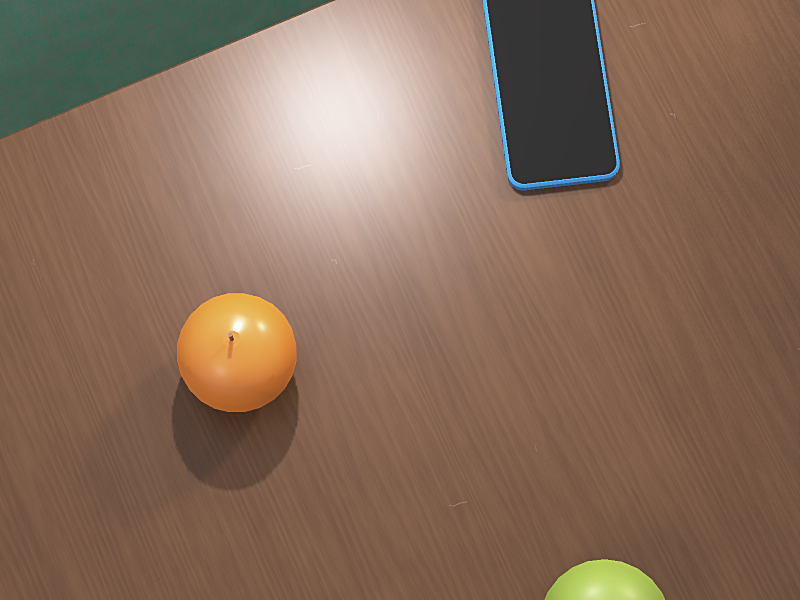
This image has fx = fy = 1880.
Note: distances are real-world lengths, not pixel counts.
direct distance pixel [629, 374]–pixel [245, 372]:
23.5 centimeters.
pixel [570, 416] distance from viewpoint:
112.7 centimeters.
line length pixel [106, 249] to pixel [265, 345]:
14.3 centimeters.
